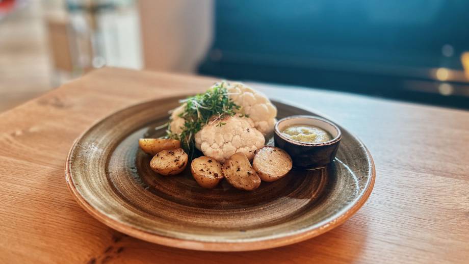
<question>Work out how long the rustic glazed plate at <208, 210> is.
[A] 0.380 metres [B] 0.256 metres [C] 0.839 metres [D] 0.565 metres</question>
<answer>B</answer>
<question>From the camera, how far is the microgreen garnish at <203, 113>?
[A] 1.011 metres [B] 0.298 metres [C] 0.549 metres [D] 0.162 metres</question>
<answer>C</answer>
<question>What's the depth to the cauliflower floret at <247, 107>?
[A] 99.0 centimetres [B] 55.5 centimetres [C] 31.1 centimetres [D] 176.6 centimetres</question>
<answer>B</answer>
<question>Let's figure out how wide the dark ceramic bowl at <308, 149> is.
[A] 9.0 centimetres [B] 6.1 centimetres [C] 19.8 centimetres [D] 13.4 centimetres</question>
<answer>B</answer>
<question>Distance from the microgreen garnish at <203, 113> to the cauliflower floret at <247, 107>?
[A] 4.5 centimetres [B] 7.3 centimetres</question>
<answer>A</answer>
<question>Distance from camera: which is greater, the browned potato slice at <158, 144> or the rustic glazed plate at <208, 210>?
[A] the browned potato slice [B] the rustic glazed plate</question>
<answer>A</answer>
